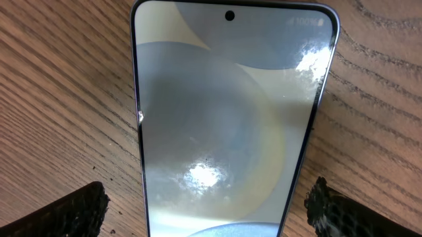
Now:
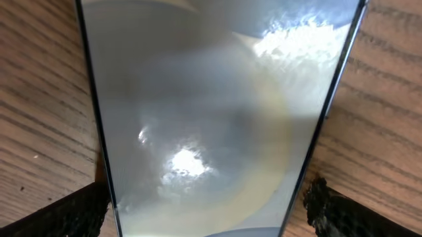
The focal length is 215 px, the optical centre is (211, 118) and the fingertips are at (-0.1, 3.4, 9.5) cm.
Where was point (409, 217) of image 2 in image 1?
out of view
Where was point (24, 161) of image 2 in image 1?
[101, 146]
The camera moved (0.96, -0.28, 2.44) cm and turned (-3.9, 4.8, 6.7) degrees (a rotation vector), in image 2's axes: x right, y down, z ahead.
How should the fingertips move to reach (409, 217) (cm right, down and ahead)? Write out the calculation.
Same point in image 1: out of view, so can't triangulate
Depth ≈ 10.6 cm
Right of the camera = (x - centre x) · depth / focal length = (409 - 211) · 10.6 / 215 = 9.8 cm
Down from the camera = (y - centre y) · depth / focal length = (217 - 118) · 10.6 / 215 = 4.9 cm
From the fingertips = (right, down, depth) - fingertips = (9.8, 4.9, 10.6) - (-0.1, 3.4, 9.5) = (9.9, 1.5, 1.1) cm
Between the fingers? no
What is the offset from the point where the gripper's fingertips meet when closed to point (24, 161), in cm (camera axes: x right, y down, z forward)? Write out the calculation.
Same point in image 1: (101, 146)
Lens distortion: small
Without the rotation = (101, 146) rotated by (3.9, -4.8, -6.7) degrees = (82, 146)
Parallax in x = 82 - 24 = 58 px
Pixels from centre = 82 - 211 = -129 px
Depth = (focal length · move right - pixels from centre · move ahead) / parallax = (215 · 0.96 - (-129) · 2.44) / 58 = (206.4 - (-314.76)) / 58 = 521.16 / 58 = 9.0 cm
Right of the camera ≈ -8.0 cm
Down from the camera ≈ 1.8 cm
From the fingertips = (right, down, depth) - fingertips = (-8.0, 1.8, 9.0) - (-0.1, 3.4, 9.5) = (-7.9, -1.6, -0.5) cm
Between the fingers? no
